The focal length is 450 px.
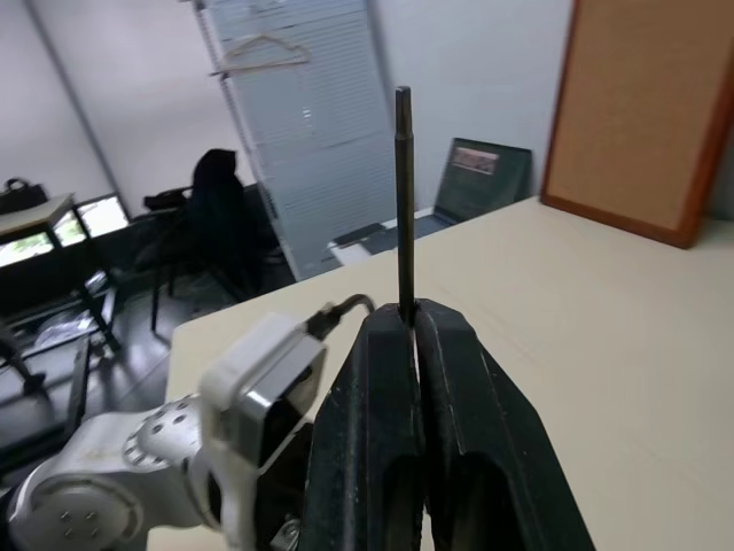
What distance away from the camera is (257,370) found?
0.159 metres

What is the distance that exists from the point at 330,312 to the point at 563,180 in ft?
2.415

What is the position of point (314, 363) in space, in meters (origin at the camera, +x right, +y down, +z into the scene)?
(-0.018, 0.034, 0.174)

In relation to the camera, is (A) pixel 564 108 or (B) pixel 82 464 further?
(A) pixel 564 108

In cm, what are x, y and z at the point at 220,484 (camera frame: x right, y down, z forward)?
(-5.6, 8.3, 17.8)

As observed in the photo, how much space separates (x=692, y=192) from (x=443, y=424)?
0.695m

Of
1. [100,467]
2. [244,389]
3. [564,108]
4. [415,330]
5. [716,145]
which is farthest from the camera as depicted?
[564,108]

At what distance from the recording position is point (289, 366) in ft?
0.538

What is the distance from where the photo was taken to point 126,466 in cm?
22.2

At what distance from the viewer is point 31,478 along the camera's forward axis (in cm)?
23.7

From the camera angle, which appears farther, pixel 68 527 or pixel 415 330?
pixel 68 527

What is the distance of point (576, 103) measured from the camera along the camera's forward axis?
29.27 inches

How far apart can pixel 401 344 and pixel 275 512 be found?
13.9 centimetres

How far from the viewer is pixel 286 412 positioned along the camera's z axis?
16.7 cm

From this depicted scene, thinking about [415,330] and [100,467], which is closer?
[415,330]

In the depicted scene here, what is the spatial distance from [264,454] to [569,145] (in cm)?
79.1

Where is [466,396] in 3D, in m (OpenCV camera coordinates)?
(0.015, 0.018, 0.066)

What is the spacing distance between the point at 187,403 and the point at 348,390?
0.203m

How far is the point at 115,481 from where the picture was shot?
0.222 m

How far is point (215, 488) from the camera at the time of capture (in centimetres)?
20.7

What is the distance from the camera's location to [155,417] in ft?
0.786

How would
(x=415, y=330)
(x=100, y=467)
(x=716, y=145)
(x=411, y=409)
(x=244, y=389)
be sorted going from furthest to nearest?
(x=716, y=145) → (x=100, y=467) → (x=244, y=389) → (x=415, y=330) → (x=411, y=409)
